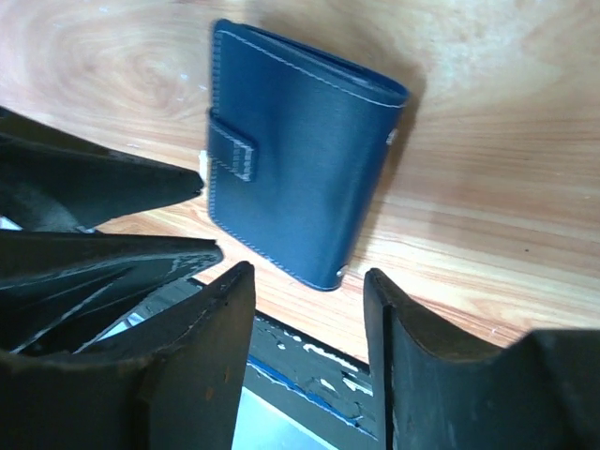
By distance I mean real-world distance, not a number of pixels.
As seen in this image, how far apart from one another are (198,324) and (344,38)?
0.350 feet

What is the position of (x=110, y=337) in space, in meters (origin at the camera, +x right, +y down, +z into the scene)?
(-0.040, 0.024, 0.086)

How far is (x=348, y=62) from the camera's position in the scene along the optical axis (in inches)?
5.24

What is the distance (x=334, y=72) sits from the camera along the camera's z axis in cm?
12.8

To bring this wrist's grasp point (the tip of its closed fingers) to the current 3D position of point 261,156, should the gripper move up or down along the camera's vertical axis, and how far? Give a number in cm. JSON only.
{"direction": "up", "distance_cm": 4.6}

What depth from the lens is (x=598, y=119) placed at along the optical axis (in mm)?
101

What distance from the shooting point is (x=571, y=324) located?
13.8 centimetres

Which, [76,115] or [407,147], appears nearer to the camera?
[407,147]

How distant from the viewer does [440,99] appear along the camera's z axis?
12.7 cm

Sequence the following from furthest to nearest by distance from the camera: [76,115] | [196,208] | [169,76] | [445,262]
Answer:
[76,115] → [196,208] → [169,76] → [445,262]

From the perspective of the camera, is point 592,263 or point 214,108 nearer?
point 592,263

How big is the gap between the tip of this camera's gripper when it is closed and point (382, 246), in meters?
0.046

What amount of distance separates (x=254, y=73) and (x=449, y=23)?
6.9 centimetres

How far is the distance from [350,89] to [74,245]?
0.100 m

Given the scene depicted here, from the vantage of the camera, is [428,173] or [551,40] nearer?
[551,40]

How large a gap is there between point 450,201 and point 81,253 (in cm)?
12.6

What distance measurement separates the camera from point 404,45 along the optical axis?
0.126m

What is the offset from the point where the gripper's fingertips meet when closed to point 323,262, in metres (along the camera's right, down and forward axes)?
(0.008, -0.001, 0.028)

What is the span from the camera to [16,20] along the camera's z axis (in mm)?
312

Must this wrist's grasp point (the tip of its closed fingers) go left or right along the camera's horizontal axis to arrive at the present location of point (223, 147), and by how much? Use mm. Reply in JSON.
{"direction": "left", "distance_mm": 36}

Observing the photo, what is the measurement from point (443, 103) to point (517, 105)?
2.2 cm

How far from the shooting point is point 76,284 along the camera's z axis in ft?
0.466

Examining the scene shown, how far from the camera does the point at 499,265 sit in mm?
144

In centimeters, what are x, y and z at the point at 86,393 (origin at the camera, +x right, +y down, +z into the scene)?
(-2.6, 2.0, 5.0)

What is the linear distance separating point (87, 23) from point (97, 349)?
24.0 centimetres

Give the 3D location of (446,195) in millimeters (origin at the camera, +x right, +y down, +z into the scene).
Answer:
(54, -11, 144)

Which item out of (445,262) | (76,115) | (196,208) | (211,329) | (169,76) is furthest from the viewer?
(76,115)
